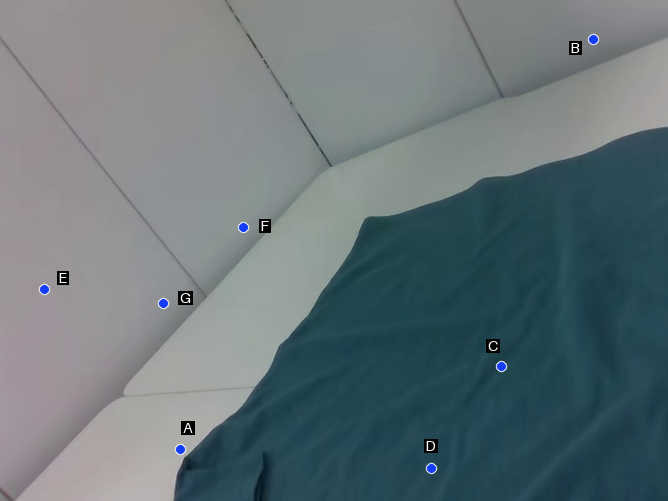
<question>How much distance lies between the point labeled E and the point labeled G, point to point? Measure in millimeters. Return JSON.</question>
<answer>{"answer_mm": 179}</answer>
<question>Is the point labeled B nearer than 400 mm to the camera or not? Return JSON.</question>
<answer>{"answer": false}</answer>
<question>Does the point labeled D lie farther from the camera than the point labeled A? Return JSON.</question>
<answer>{"answer": false}</answer>
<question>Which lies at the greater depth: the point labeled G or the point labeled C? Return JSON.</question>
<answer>{"answer": "point labeled G"}</answer>
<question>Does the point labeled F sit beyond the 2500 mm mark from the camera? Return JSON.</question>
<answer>{"answer": false}</answer>
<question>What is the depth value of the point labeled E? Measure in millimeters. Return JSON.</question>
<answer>{"answer_mm": 872}</answer>
